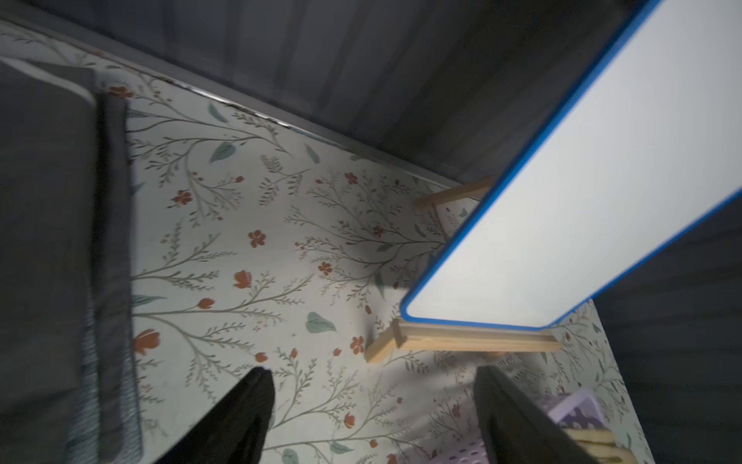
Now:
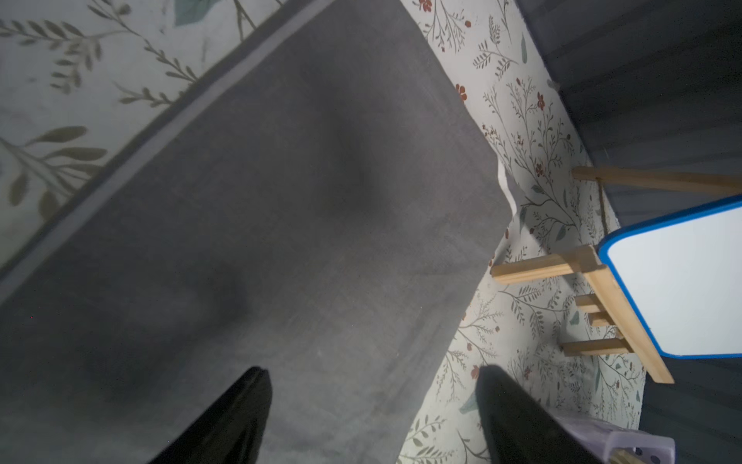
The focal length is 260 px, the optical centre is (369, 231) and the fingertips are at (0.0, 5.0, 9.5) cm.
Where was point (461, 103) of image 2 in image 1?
[260, 246]
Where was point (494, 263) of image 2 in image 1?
[365, 345]
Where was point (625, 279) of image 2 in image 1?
[447, 317]
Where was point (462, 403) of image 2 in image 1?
out of view
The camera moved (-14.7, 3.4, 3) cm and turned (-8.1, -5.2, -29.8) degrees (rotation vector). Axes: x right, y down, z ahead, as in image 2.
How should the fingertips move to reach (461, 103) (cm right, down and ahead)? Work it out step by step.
Same point in image 1: (260, 246)
Lens distortion: small
Corrected for the turn = (260, 246) rotated by (8.1, 5.2, 29.8) degrees = (300, 161)
Disparity in x = 300 − 461 = -161 px
Pixels from centre = 300 − 369 = -69 px
Depth = (focal length × move right − pixels from centre × move ahead) ÷ disparity = (260 × (-14.7) − (-69) × 3) ÷ (-161) = (-3822 − (-207)) ÷ (-161) = -3615 ÷ (-161) = 22.5 cm
Right of the camera ≈ 7.9 cm
Down from the camera ≈ -10.3 cm
Offset = (right, down, depth) − fingertips = (7.9, -10.3, 22.5) − (0.0, 5.0, 9.5) = (7.9, -15.3, 13.0) cm
If I closed now, would that point be between the fingertips? no
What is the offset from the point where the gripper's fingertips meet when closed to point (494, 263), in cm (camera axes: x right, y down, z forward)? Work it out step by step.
Same point in image 1: (365, 345)
Lens distortion: small
Corrected for the turn = (365, 345) rotated by (8.1, 5.2, 29.8) degrees = (343, 294)
Disparity in x = 343 − 494 = -151 px
Pixels from centre = 343 − 369 = -26 px
Depth = (focal length × move right − pixels from centre × move ahead) ÷ disparity = (260 × (-14.7) − (-26) × 3) ÷ (-151) = (-3822 − (-78)) ÷ (-151) = -3744 ÷ (-151) = 24.8 cm
Right of the camera ≈ 11.9 cm
Down from the camera ≈ 2.9 cm
Offset = (right, down, depth) − fingertips = (11.9, 2.9, 24.8) − (0.0, 5.0, 9.5) = (11.9, -2.1, 15.3) cm
If I closed now, would that point be between the fingertips? no
